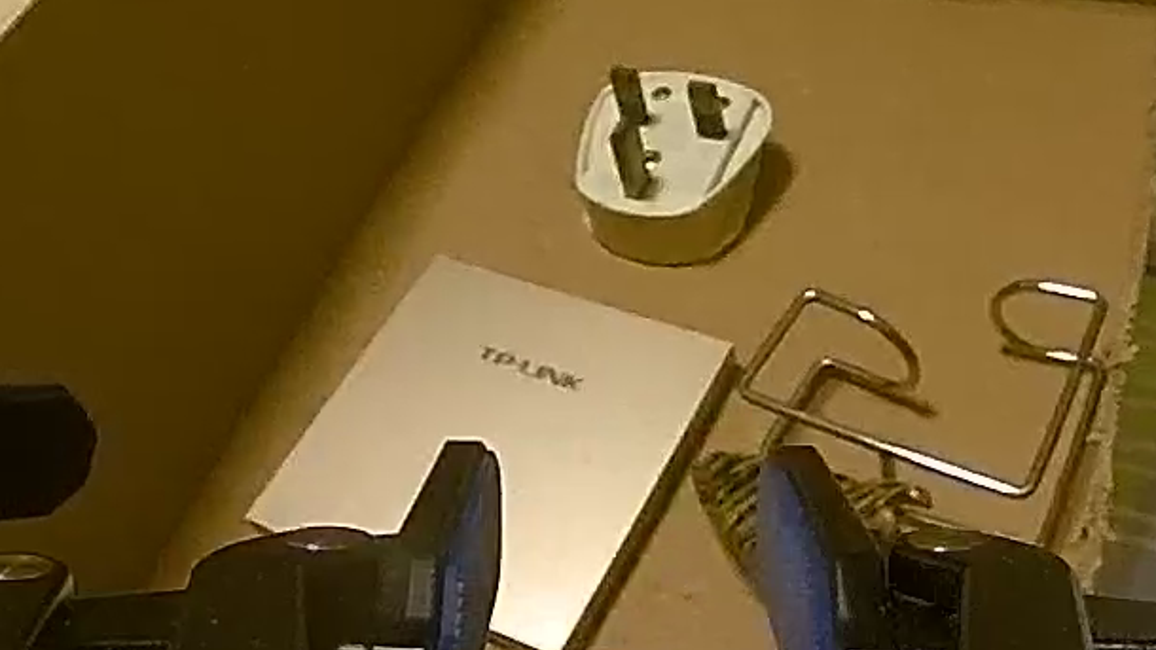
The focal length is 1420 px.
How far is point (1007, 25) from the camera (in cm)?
39.6
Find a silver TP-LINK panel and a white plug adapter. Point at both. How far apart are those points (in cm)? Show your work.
Silver TP-LINK panel: at (527, 391), depth ≈ 32.6 cm
White plug adapter: at (671, 165), depth ≈ 35.5 cm
Offset across the image ≈ 6.2 cm
Depth offset = 35.5 - 32.6 = 2.9 cm
Distance = √(offset across the image² + depth offset²) = √(6.2² + 2.9²) = 6.8 cm
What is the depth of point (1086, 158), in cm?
35.4
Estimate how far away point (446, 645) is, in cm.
9.6
